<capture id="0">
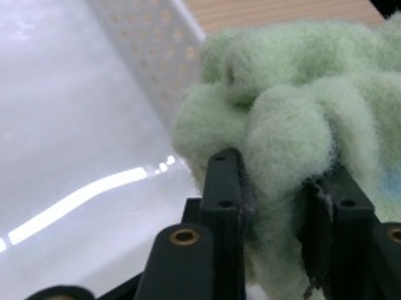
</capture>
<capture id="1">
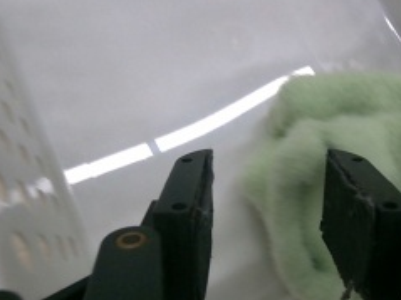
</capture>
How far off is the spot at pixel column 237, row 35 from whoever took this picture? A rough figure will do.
182 mm

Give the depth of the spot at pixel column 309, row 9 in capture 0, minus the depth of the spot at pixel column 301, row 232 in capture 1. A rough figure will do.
316 mm

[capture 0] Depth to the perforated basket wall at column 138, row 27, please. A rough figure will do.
259 mm

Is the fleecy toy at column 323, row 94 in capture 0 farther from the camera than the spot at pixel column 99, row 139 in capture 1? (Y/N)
N

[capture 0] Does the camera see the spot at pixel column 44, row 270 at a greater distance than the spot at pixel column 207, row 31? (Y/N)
N

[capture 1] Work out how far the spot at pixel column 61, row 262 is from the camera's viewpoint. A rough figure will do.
109 mm

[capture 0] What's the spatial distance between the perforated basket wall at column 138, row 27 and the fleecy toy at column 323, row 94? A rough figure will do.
199 mm

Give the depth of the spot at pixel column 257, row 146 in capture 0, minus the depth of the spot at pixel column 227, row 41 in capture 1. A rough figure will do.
-94 mm

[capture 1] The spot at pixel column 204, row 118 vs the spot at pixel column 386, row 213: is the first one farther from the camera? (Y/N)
Y

